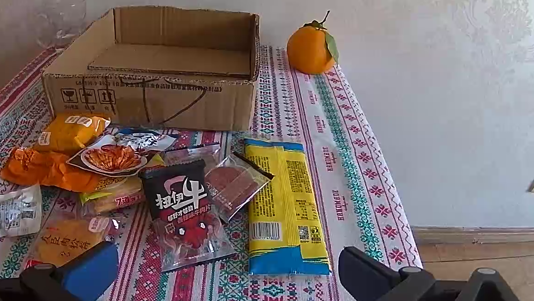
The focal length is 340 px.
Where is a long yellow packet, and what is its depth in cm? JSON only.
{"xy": [285, 230], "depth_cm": 28.2}
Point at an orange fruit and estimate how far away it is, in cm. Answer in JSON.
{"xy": [311, 47], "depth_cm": 51.2}
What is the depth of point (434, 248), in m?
0.97
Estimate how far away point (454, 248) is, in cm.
96.8
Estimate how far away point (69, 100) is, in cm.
36.6
